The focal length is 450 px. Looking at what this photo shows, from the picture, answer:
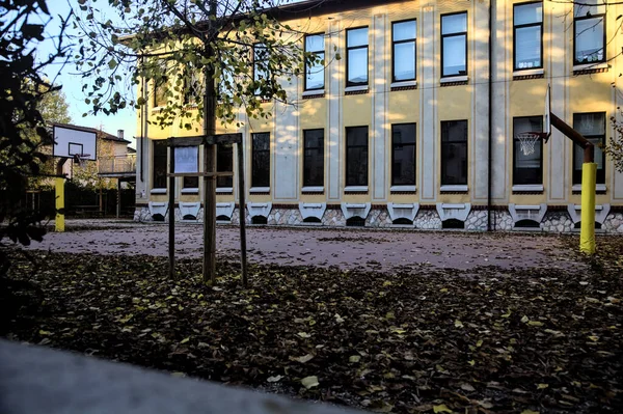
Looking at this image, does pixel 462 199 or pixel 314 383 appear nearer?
pixel 314 383

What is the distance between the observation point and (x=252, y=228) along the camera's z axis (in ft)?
60.4

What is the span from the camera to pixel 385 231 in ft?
54.5

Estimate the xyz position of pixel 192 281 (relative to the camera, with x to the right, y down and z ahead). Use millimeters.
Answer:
(-1574, 990, 5922)

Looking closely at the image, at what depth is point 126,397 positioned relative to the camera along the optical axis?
56.6 inches

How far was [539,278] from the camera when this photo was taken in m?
6.36

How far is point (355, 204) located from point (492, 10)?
9.19 m

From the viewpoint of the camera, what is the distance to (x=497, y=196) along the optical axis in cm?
1702

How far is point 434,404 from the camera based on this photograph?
2387mm

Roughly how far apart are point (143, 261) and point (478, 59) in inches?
588

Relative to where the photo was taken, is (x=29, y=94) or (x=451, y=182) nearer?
(x=29, y=94)

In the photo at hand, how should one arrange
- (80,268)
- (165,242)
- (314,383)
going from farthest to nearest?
(165,242) → (80,268) → (314,383)

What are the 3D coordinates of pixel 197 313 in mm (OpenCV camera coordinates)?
(-1097, 1032, 4316)

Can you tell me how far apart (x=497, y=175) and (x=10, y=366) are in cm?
1752

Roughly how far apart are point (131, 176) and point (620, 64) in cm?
3048

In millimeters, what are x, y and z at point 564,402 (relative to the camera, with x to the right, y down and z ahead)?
(1367, 1055, 2418)

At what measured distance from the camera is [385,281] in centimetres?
605

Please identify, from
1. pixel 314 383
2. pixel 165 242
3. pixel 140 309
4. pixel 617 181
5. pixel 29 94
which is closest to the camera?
pixel 29 94

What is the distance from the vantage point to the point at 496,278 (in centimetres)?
635

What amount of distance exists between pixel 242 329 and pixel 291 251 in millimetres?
6211

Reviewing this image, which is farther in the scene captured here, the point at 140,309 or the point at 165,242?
the point at 165,242

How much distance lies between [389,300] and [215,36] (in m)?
3.82

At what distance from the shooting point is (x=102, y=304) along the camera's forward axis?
185 inches
